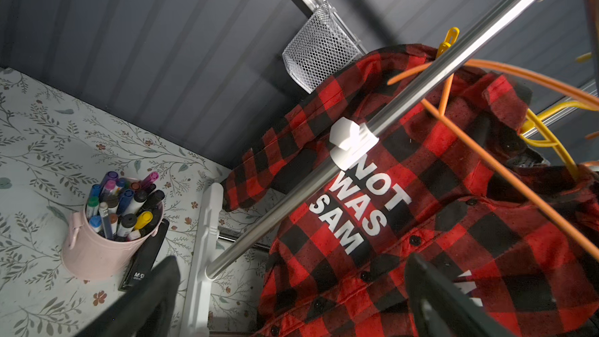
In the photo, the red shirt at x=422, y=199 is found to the right of the gripper.
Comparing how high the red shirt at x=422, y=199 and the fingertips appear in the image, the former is higher.
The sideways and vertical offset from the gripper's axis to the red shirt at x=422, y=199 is 181 mm right and 125 mm down.
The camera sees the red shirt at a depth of 312 mm.
